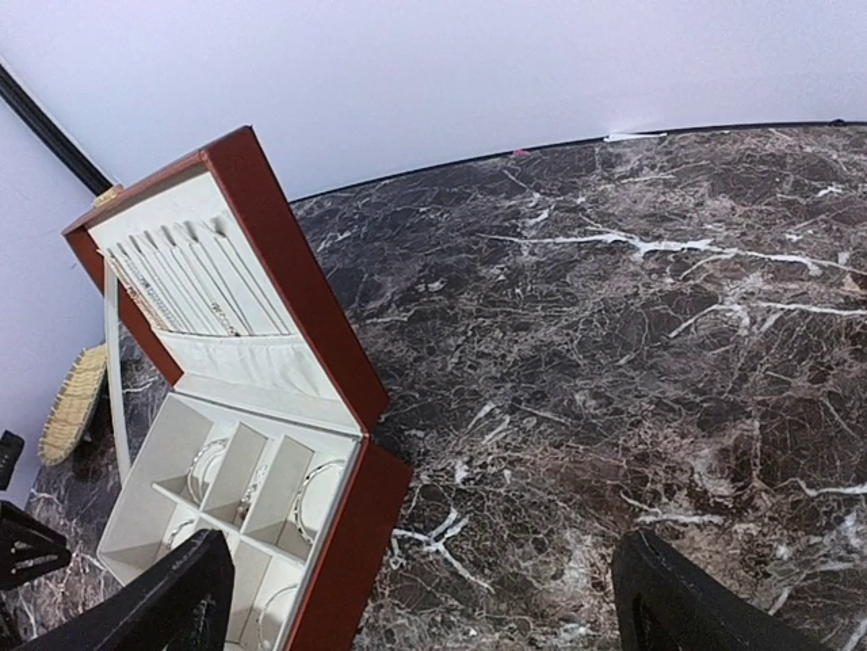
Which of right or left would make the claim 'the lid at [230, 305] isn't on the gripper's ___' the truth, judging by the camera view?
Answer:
right
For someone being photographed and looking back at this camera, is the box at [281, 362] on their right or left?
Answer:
right
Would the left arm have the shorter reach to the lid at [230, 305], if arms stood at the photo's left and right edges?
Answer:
yes
